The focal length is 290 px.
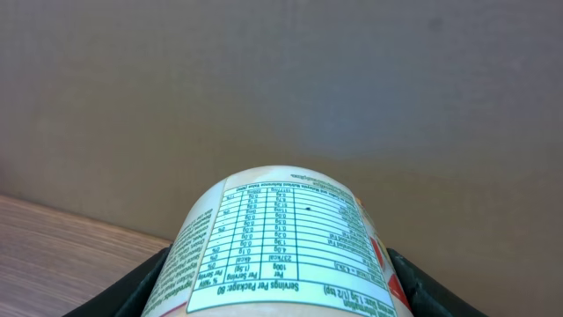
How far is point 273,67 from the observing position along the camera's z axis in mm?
181

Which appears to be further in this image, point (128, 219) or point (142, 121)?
point (128, 219)

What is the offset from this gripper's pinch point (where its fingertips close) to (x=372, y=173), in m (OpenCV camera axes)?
(0.063, -0.025, 0.097)

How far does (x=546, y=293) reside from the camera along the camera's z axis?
192 millimetres

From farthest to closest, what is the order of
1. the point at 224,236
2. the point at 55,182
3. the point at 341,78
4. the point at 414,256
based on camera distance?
the point at 55,182, the point at 414,256, the point at 341,78, the point at 224,236

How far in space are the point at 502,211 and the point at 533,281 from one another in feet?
0.197

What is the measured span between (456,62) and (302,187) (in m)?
0.126

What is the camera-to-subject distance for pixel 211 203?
0.085 m

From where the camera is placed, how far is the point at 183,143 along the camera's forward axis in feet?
0.751

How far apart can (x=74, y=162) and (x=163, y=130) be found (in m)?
0.122

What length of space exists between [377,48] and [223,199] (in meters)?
0.127

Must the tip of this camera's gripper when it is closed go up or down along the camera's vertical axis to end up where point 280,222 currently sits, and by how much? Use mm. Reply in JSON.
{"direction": "up", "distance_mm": 19}

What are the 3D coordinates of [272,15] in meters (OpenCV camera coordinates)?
(-0.004, -0.084, 0.168)

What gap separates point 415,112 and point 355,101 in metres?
0.035

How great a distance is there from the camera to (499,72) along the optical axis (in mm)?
147

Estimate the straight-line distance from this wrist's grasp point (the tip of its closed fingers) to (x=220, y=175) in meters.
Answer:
0.146

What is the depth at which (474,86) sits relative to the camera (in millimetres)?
153

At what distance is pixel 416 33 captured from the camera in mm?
151

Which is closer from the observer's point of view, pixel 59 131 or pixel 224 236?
pixel 224 236

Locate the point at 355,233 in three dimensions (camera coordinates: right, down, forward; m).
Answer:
(0.020, 0.020, 0.075)

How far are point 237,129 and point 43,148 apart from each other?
0.719 feet

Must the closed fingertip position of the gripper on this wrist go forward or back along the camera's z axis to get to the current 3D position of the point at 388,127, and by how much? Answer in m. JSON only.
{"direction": "forward", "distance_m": 0.082}

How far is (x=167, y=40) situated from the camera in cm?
19.5

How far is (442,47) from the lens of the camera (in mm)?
150

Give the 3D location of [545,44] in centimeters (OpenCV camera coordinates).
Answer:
(12.9, -5.5, 13.7)

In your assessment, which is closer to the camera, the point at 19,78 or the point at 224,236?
the point at 224,236

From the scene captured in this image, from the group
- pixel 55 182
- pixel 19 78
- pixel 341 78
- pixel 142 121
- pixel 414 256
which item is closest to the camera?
pixel 341 78
